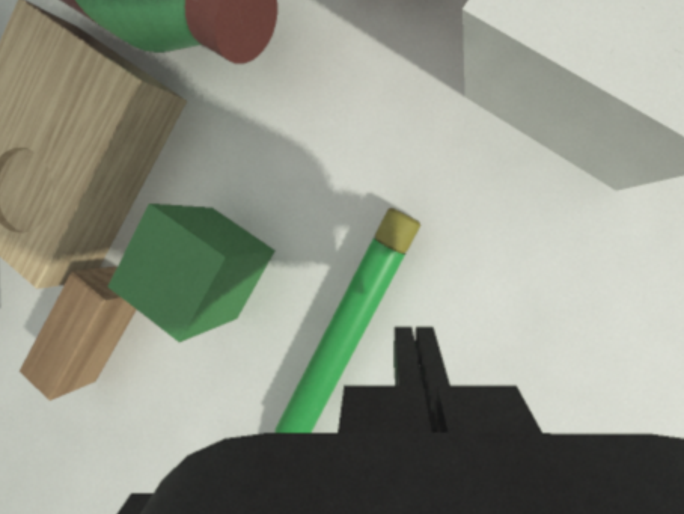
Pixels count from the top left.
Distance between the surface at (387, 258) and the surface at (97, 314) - 12 centimeters
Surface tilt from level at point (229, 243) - 90°
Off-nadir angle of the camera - 19°
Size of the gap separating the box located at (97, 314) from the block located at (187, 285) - 2 centimeters
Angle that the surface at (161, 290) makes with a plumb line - 90°
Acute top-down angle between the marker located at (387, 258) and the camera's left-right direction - 63°
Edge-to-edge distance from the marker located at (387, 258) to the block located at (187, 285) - 4 centimeters
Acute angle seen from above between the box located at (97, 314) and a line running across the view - 56°
